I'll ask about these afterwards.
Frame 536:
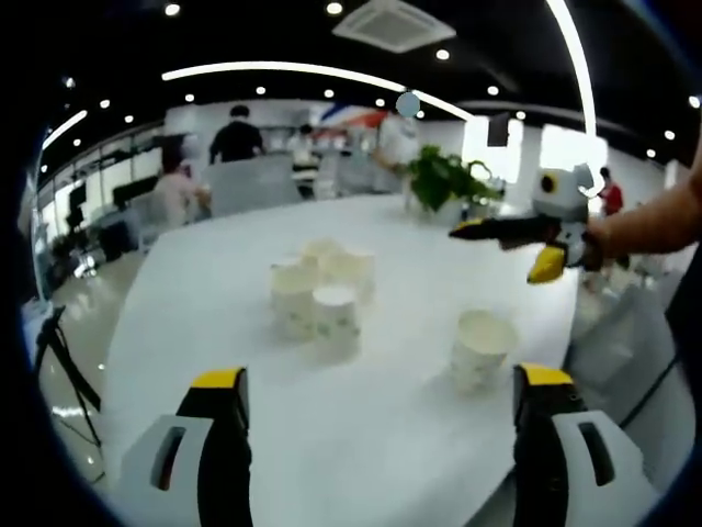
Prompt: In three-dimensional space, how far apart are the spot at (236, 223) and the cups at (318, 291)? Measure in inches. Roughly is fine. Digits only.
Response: 29

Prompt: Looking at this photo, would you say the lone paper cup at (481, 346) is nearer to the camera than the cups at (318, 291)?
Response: Yes.

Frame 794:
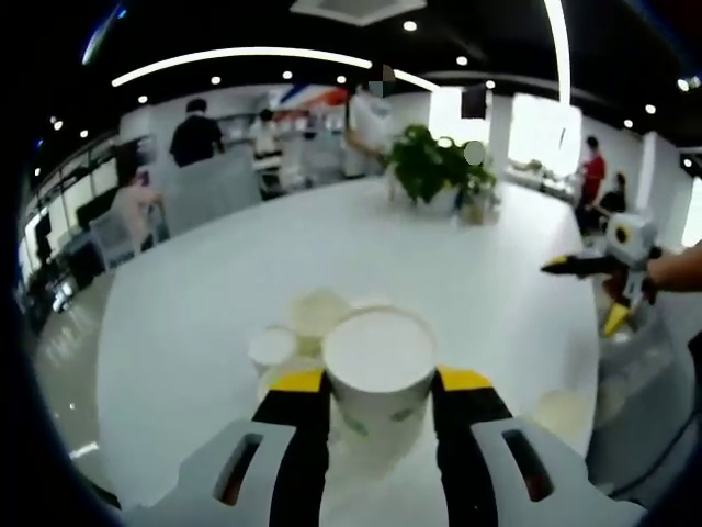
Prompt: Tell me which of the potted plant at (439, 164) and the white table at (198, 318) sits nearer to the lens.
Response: white table

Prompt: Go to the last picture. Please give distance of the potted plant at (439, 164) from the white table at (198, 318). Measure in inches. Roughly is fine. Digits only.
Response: 28

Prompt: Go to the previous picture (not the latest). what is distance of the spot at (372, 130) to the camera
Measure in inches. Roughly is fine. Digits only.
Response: 197

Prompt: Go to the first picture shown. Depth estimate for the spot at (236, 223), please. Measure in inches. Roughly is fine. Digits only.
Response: 31

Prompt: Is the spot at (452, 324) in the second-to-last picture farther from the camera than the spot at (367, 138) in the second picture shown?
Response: No.

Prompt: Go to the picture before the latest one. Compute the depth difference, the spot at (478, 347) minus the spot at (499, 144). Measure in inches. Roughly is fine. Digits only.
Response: -59

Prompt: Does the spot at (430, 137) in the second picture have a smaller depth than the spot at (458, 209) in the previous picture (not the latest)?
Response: Yes.

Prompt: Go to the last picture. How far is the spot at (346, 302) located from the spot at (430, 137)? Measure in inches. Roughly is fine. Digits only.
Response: 25

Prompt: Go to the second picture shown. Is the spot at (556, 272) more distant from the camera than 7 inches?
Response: Yes.

